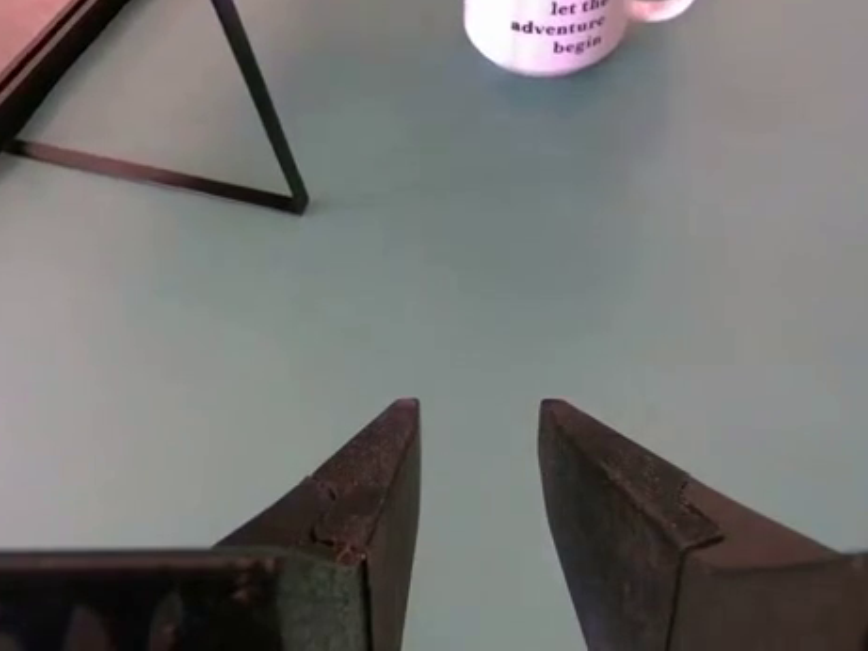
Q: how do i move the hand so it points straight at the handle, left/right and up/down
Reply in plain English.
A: Adjust 11.8 centimeters to the right and 10.4 centimeters up.
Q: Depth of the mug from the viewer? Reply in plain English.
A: Its depth is about 32.2 centimeters.
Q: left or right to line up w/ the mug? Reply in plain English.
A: right
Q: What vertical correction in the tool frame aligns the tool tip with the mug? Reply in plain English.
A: Just 9.5 centimeters up.
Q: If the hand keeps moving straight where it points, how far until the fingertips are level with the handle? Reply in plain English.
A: About 29.5 centimeters along the axis.
